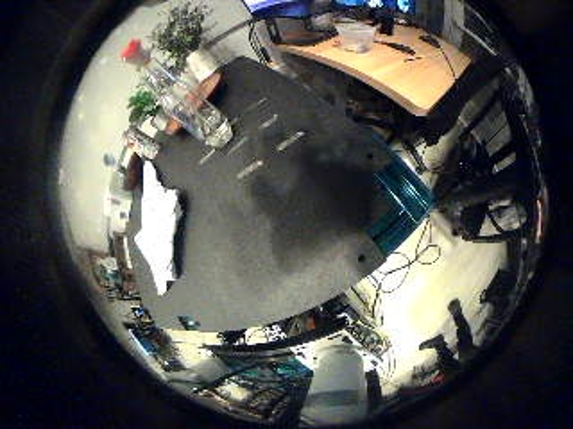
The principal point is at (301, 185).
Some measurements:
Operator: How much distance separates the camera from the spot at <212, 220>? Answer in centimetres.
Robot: Its depth is about 19.2 centimetres.
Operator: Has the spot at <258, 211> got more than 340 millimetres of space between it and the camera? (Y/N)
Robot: N.
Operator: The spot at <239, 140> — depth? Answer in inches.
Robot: Around 9.1 inches.
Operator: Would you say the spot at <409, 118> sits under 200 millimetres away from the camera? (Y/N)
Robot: N.
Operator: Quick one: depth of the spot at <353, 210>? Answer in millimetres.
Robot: Depth: 152 millimetres.
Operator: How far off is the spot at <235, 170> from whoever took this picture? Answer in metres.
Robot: Approximately 0.209 metres.
